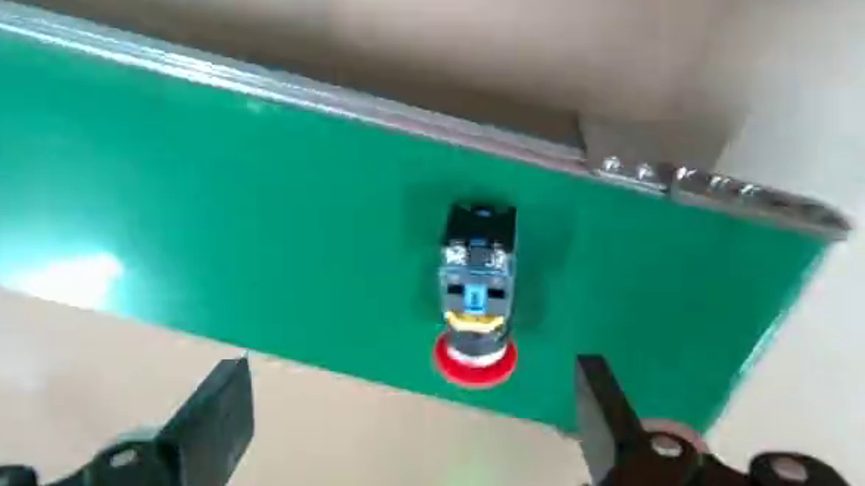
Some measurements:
* **planar fingertip move to the conveyor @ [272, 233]:** 2.9 inches left / 0.3 inches up.
* **the conveyor ahead of fingertips along the gripper's axis:** 4.5 inches.
